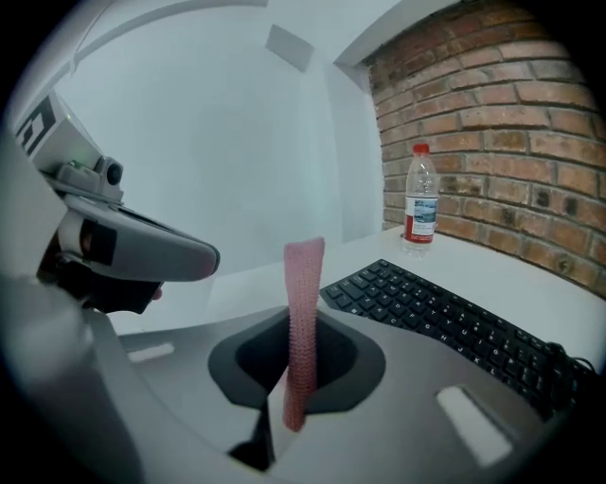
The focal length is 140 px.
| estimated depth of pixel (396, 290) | 0.149 metres |
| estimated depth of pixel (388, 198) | 0.503 metres |
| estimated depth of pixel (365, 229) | 0.558 metres |
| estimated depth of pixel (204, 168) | 0.417 metres |
